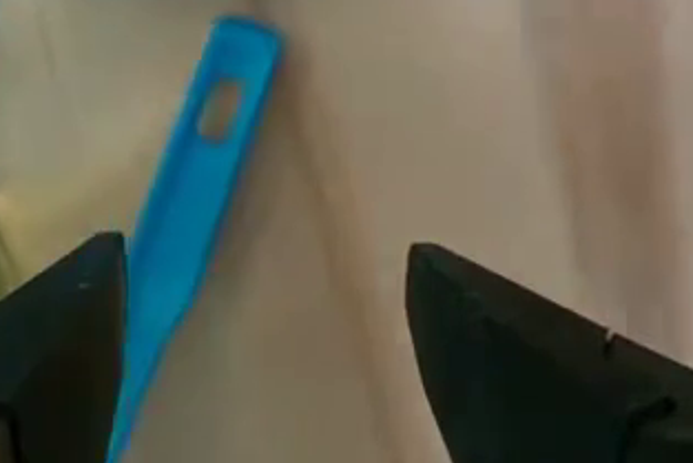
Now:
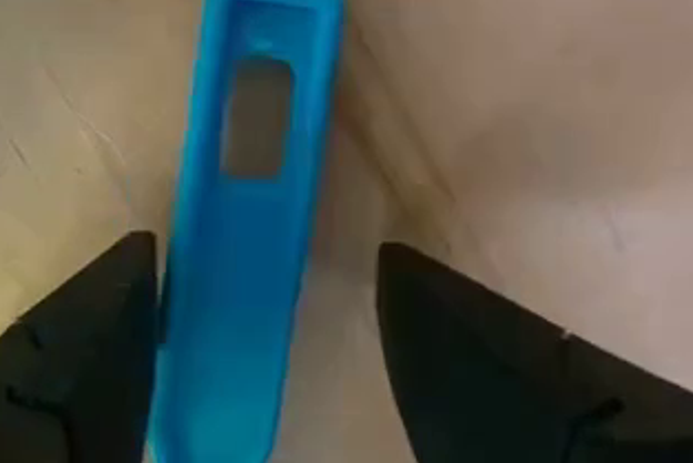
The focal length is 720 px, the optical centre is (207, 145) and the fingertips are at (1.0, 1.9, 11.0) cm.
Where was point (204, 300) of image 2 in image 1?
[165, 212]
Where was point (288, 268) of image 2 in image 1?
[219, 198]
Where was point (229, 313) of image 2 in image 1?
[177, 222]
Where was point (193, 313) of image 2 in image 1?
[156, 220]
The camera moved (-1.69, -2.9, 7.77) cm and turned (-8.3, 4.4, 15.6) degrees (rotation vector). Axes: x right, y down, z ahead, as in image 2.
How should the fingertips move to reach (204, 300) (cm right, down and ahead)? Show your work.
Same point in image 1: (165, 212)
Lens distortion: small
With the camera's turn undone = (165, 212) rotated by (8.3, -4.4, -15.6) degrees = (116, 125)
Disparity in y = 125 − 300 = -175 px
Pixels from centre = 125 − 145 = -20 px
Depth = (focal length × move down − pixels from centre × move ahead) ÷ disparity = (720 × (-2.9) − (-20) × 7.77) ÷ (-175) = (-2088 − (-155.4)) ÷ (-175) = -1932.6 ÷ (-175) = 11.0 cm
Right of the camera = (x − centre x) × depth ÷ focal length = (204 − 207) × 11.0 ÷ 720 = 0.0 cm
Down from the camera = (y − centre y) × depth ÷ focal length = (300 − 145) × 11.0 ÷ 720 = 2.4 cm
Offset = (right, down, depth) − fingertips = (0.0, 2.4, 11.0) − (1.0, 1.9, 11.0) = (-1.0, 0.5, 0.0) cm
Would closing now pinch that exact spot? yes
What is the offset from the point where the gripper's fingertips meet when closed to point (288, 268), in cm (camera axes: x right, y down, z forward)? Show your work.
Same point in image 1: (219, 198)
Lens distortion: small
With the camera's turn undone = (219, 198) rotated by (8.3, -4.4, -15.6) degrees = (164, 97)
Disparity in y = 97 − 268 = -171 px
Pixels from centre = 97 − 145 = -48 px
Depth = (focal length × move down − pixels from centre × move ahead) ÷ disparity = (720 × (-2.9) − (-48) × 7.77) ÷ (-171) = (-2088 − (-372.96)) ÷ (-171) = -1715.04 ÷ (-171) = 10.0 cm
Right of the camera = (x − centre x) × depth ÷ focal length = (288 − 207) × 10.0 ÷ 720 = 1.1 cm
Down from the camera = (y − centre y) × depth ÷ focal length = (268 − 145) × 10.0 ÷ 720 = 1.7 cm
Offset = (right, down, depth) − fingertips = (1.1, 1.7, 10.0) − (1.0, 1.9, 11.0) = (0.1, -0.2, -1.0) cm
Would closing now pinch that exact spot? yes
